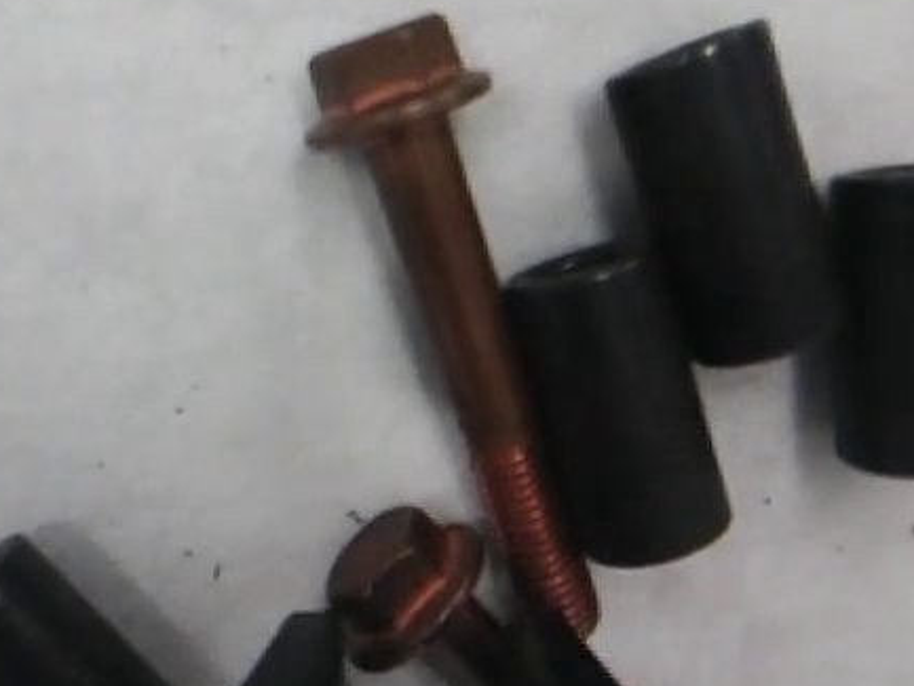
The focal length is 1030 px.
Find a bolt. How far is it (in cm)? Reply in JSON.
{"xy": [406, 575], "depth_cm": 11.0}
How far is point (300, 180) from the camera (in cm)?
11.0
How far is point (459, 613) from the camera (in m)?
0.113
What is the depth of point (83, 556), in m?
0.117
